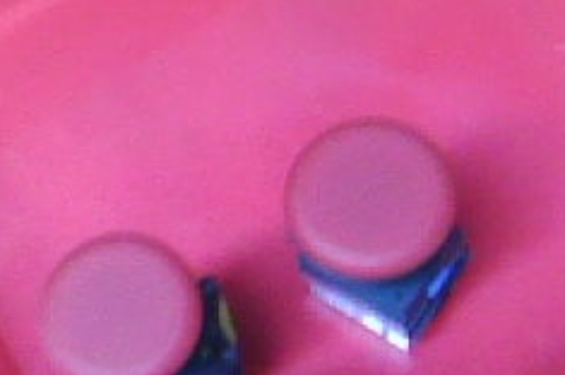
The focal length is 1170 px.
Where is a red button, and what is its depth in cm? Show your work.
Pixel: (369, 188)
Edges: (287, 199), (455, 199)
Span in the image = 455 - 287 = 168 px
Physical span ≈ 3.7 cm
Depth = focal length * physical span / span in the image = 1170 * 3.7 / 168 = 25.8 cm
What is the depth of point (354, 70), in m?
0.350
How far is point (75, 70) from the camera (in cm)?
36.8
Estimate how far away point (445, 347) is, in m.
0.318
